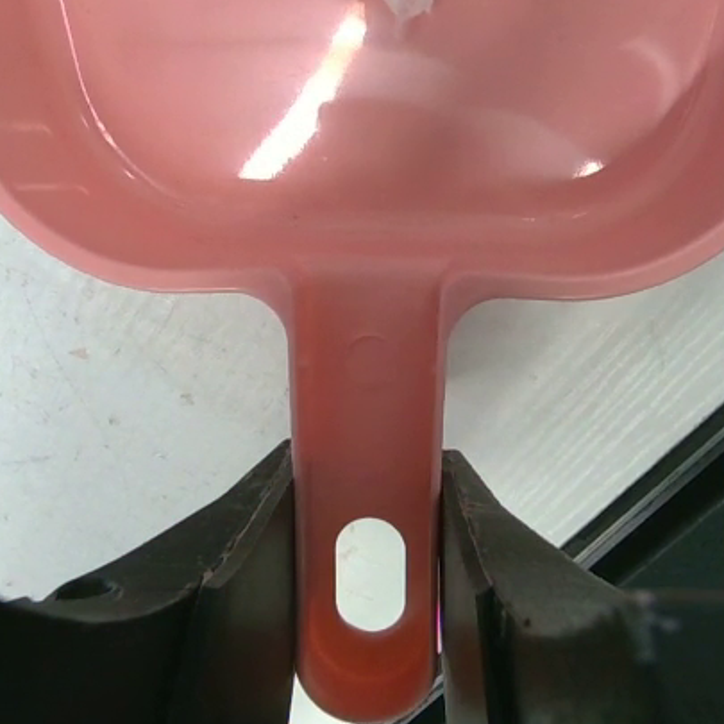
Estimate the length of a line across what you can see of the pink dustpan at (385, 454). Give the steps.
True size ≈ 12.8 cm
Edge pixels: (385, 6), (385, 717)
Size in pixels = 717 - 6 = 711 px
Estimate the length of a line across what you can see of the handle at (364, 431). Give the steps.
True size ≈ 7.5 cm
Edge pixels: (358, 721), (368, 272)
Size in pixels = √((368 - 358)² + (721 - 272)²) = 449 px
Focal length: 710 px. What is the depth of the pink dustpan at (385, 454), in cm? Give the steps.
Depth = focal length · true size / size in pixels = 710 · 12.8 / 711 = 12.8 cm
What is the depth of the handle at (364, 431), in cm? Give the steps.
Depth = focal length · true size / size in pixels = 710 · 7.5 / 449 = 11.9 cm
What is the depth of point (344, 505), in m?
0.120
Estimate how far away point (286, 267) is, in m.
0.111
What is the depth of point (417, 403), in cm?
11.7
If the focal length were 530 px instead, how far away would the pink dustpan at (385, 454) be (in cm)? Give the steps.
Depth = focal length · true size / size in pixels = 530 · 12.8 / 711 = 9.5 cm
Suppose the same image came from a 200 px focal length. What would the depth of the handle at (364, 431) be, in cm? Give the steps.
Depth = focal length · true size / size in pixels = 200 · 7.5 / 449 = 3.3 cm
